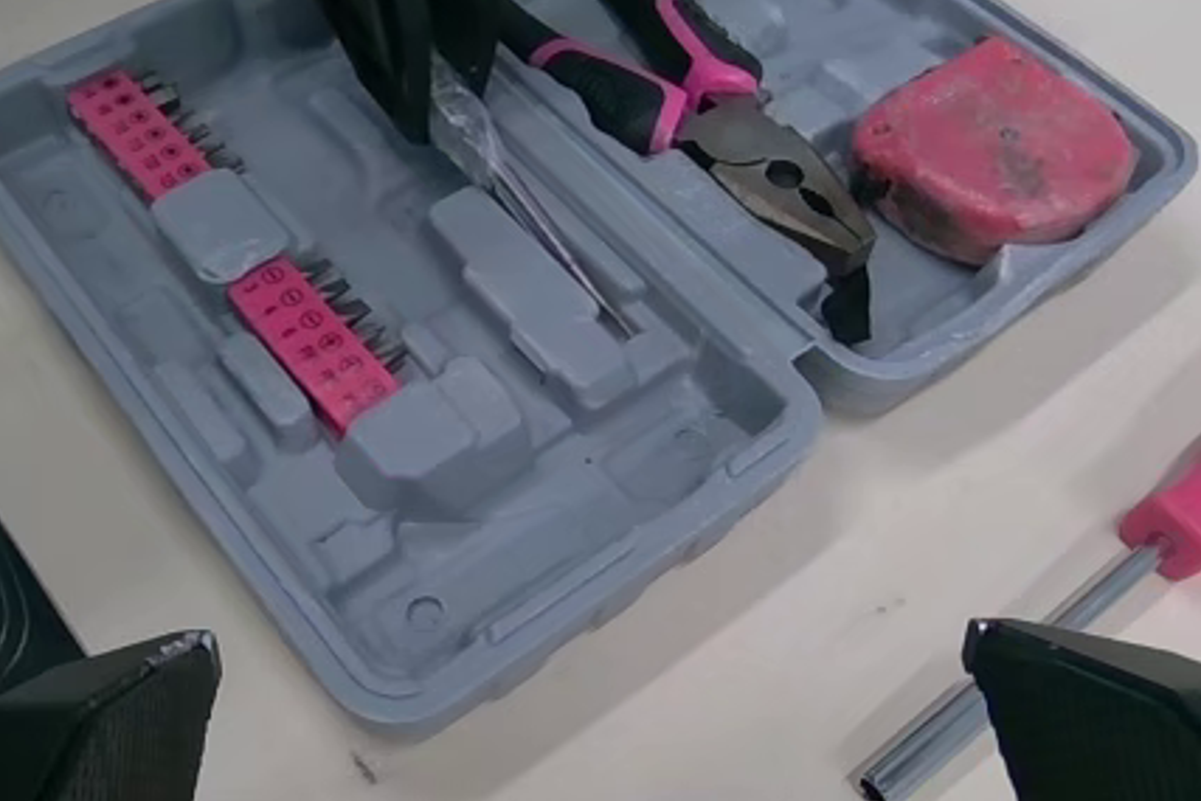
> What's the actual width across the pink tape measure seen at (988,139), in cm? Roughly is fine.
6 cm
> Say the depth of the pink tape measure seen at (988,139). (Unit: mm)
267 mm
